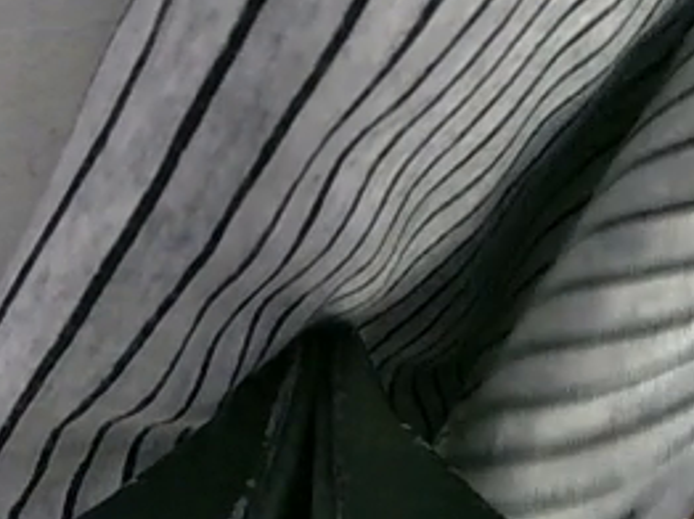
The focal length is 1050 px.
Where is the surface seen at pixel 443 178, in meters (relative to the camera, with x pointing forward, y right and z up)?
(0.118, 0.011, 0.009)

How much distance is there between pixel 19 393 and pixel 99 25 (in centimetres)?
4.4

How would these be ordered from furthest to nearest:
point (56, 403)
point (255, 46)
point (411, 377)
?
1. point (411, 377)
2. point (56, 403)
3. point (255, 46)

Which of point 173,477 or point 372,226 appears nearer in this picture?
point 173,477

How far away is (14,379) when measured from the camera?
109mm

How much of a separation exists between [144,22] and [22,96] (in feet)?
0.040

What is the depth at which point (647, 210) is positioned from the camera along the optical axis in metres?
0.118

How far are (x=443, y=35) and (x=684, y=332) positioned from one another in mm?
47

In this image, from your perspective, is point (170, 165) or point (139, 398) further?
point (139, 398)

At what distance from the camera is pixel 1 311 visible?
4.14 inches

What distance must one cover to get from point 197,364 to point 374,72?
0.041m

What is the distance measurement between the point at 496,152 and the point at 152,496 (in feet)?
0.188

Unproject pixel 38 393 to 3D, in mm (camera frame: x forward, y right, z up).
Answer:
(111, -33, -14)

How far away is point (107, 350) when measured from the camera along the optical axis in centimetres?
11.0

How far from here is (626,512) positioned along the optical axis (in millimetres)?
131

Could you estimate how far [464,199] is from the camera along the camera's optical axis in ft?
0.410

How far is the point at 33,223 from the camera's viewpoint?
0.100m

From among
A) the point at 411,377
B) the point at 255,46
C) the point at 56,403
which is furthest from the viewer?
the point at 411,377

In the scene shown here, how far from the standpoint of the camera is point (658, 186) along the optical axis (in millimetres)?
117

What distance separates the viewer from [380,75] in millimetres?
98

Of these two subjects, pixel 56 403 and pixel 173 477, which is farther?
pixel 56 403

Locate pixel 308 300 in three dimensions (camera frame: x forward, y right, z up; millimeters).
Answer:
(122, -4, -5)
